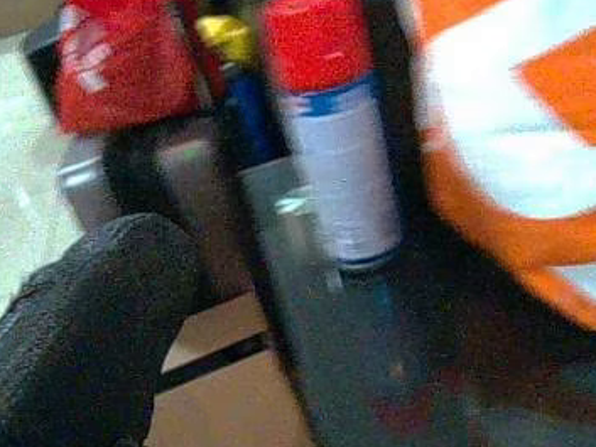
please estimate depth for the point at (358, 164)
41.5 cm

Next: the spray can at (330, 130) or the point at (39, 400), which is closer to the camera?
the point at (39, 400)

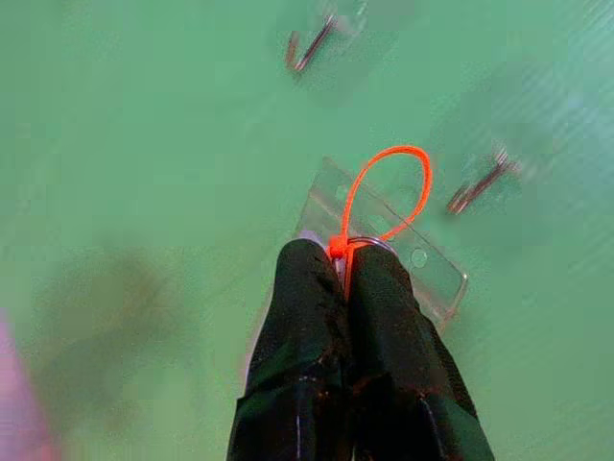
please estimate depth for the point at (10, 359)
25.9 cm

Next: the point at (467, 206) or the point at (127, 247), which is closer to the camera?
the point at (467, 206)

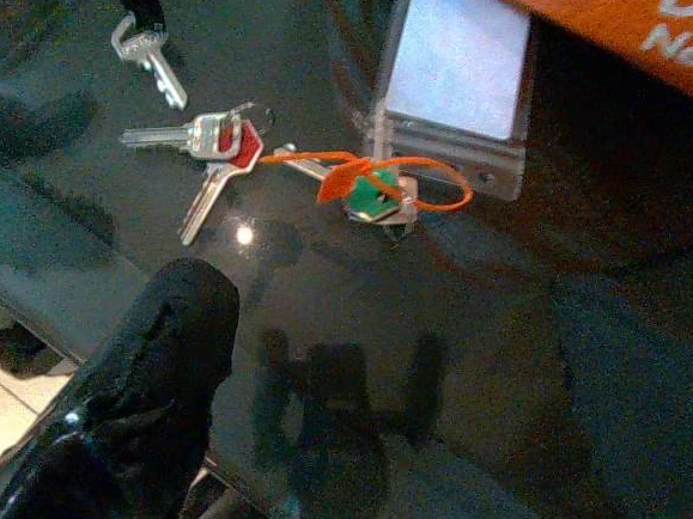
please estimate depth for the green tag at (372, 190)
15.1 cm

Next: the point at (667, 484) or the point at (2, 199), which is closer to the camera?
the point at (667, 484)

